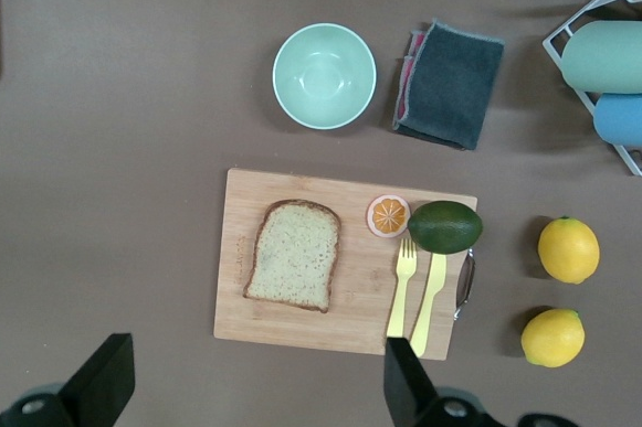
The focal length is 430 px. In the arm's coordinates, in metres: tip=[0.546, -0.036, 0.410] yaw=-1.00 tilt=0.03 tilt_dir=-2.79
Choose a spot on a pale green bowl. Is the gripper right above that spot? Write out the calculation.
Pale green bowl: at (324, 65)
Where the gripper would land: (281, 193)
Error right in the picture ~ 0.054 m
Error up in the picture ~ 0.159 m
Picture right, in the arm's axes = (cos(yaw), sin(yaw)) = (cos(-1.00), sin(-1.00)) = (0.540, -0.841)
Picture up, in the arm's axes = (-sin(yaw), cos(yaw)) = (0.841, 0.540)
Move = error right * picture right + error up * picture up = 0.054 * (0.540, -0.841) + 0.159 * (0.841, 0.540) = (0.163, 0.040) m
New position = tip + move = (0.546, -0.036) + (0.163, 0.040) = (0.709, 0.004) m
Length of the move = sqrt(0.163**2 + 0.040**2) = 0.168 m
Lined up (within 0.02 m)? 0.168 >= 0.02, so no
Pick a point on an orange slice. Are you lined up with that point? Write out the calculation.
Orange slice: at (388, 212)
Where the gripper would land: (281, 193)
Error right in the picture ~ 0.137 m
Error up in the picture ~ -0.026 m
Picture right, in the arm's axes = (cos(yaw), sin(yaw)) = (cos(-1.00), sin(-1.00)) = (0.540, -0.841)
Picture up, in the arm's axes = (-sin(yaw), cos(yaw)) = (0.841, 0.540)
Move = error right * picture right + error up * picture up = 0.137 * (0.540, -0.841) + (-0.026) * (0.841, 0.540) = (0.052, -0.129) m
New position = tip + move = (0.546, -0.036) + (0.052, -0.129) = (0.598, -0.165) m
Length of the move = sqrt(0.052**2 + (-0.129)**2) = 0.139 m
Lined up (within 0.02 m)? 0.139 >= 0.02, so no
